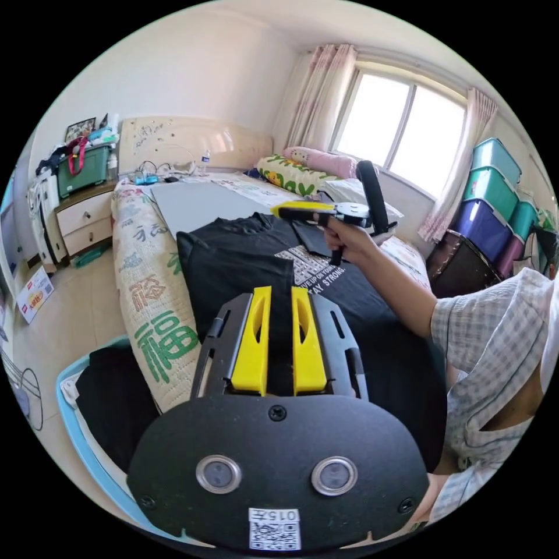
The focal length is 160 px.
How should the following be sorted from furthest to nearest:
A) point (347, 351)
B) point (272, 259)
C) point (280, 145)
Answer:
point (280, 145)
point (272, 259)
point (347, 351)

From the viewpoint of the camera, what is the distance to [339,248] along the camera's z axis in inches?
11.19

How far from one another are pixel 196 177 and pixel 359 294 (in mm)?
1371

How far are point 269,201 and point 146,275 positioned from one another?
27.59 inches

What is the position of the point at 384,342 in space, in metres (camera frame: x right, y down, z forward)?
(0.170, 0.096, 0.231)

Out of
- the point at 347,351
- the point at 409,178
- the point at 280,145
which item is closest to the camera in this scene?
the point at 347,351

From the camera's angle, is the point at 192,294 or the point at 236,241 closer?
the point at 192,294

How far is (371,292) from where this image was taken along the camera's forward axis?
1.085 feet

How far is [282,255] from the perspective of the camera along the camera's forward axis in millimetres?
363

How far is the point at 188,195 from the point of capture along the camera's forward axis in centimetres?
59.4

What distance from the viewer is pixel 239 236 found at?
0.376 m

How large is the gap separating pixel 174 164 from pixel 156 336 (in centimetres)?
143.3

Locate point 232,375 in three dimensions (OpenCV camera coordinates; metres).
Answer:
(-0.021, 0.039, 0.062)

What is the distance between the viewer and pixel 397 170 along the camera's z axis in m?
1.184

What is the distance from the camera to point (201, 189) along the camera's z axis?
2.301ft

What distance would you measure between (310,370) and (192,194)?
0.814 meters

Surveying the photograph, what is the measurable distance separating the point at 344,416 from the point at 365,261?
0.873 ft

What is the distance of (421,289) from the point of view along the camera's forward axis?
233mm

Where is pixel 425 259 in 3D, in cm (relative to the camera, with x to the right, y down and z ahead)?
(135.1, -23.8, 116.3)

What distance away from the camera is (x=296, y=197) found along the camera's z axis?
1054 millimetres

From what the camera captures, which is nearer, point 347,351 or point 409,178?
point 347,351

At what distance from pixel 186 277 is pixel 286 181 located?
4.230 ft

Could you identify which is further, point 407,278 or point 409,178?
point 409,178
